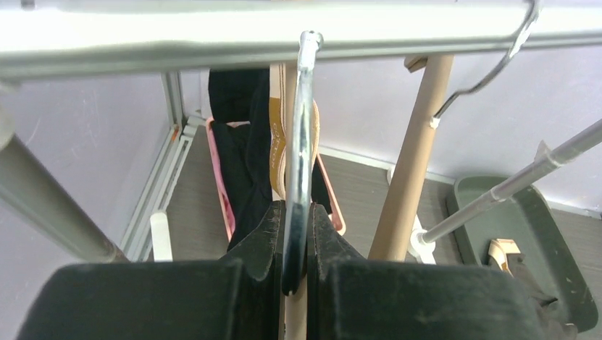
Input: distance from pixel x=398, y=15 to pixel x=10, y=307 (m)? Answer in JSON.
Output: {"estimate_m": 0.463}
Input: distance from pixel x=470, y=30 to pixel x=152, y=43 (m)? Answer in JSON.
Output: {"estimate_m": 0.111}
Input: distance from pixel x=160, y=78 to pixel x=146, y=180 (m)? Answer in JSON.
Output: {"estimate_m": 0.211}
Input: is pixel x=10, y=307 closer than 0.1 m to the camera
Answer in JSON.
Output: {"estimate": false}
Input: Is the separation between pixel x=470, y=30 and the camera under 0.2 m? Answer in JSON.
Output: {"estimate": true}
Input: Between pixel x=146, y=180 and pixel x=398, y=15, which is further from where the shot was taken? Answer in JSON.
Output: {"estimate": "pixel x=146, y=180"}
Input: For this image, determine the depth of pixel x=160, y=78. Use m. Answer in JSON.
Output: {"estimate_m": 0.611}
